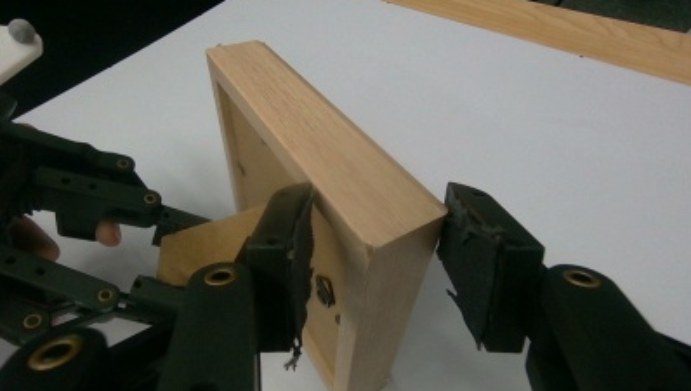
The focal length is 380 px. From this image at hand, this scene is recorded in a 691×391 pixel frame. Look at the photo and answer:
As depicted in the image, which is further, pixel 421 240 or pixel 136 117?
pixel 136 117

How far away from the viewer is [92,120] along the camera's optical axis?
0.363m

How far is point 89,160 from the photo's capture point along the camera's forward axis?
172 mm

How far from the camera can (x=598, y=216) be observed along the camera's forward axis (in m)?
0.213

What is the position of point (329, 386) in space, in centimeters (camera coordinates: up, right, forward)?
(-9.2, -0.8, 18.0)

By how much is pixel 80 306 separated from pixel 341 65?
0.926 feet

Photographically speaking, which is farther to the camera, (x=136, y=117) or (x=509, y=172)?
(x=136, y=117)

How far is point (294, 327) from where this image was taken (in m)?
0.075

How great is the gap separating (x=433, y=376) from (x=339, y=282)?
101 millimetres

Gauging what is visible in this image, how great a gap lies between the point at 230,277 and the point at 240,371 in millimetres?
22

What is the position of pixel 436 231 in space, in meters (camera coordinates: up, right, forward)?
(-0.009, 0.023, 0.096)

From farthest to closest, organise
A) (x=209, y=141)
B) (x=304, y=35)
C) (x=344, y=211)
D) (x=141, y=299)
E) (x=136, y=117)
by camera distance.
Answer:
(x=304, y=35) → (x=136, y=117) → (x=209, y=141) → (x=141, y=299) → (x=344, y=211)

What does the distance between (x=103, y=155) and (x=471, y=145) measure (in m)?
0.220

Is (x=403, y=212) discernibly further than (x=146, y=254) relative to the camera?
No

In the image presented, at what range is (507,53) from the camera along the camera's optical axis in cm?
31.8

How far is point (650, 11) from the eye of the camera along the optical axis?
1.347m

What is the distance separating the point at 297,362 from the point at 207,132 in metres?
0.212

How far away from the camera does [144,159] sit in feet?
1.029

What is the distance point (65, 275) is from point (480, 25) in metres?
0.404

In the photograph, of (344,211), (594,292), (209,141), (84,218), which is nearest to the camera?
(594,292)

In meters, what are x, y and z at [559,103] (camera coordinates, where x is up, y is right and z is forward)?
(0.066, 0.154, 0.272)

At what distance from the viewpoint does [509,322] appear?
75mm

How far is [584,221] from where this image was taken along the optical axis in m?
0.213
